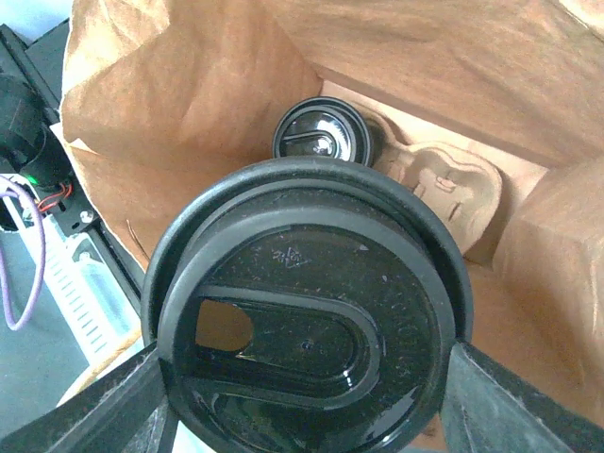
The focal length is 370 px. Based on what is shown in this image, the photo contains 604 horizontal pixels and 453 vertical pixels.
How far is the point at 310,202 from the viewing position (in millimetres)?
83

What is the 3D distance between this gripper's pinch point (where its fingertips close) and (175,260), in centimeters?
4.3

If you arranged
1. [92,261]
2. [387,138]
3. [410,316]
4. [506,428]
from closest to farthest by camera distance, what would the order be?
[506,428] < [410,316] < [387,138] < [92,261]

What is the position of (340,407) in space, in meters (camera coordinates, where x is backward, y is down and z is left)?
(-0.092, 0.045, -0.011)

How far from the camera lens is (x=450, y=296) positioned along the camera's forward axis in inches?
3.94

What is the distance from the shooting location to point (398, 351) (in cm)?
9.1

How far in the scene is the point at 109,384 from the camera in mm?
70

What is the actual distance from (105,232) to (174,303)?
41.8cm

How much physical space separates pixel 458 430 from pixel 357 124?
267mm

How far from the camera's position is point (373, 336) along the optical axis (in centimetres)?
8.8

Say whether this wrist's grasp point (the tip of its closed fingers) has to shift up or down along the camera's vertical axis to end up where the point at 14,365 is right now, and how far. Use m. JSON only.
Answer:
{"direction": "down", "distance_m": 0.123}

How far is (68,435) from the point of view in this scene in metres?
0.057

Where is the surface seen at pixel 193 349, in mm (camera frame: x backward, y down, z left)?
(-92, 30, 26)

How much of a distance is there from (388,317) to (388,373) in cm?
1.5

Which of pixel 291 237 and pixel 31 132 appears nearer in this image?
pixel 291 237

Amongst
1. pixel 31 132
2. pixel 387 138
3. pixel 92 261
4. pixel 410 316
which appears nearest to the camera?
pixel 410 316

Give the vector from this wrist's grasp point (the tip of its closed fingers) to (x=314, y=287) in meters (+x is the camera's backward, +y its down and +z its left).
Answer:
(0.007, -0.019, -0.001)

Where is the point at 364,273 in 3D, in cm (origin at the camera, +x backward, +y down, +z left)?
(-8.7, 1.1, -1.6)

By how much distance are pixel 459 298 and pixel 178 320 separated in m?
0.072

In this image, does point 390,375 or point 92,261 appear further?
point 92,261

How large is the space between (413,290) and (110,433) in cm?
6.9

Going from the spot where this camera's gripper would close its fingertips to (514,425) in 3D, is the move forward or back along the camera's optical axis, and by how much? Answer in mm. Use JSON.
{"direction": "back", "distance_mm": 30}

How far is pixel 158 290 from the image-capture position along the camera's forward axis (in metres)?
0.099

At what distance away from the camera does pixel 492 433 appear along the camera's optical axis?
7.4cm

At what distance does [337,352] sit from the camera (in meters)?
0.094

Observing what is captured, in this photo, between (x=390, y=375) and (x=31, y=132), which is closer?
(x=390, y=375)
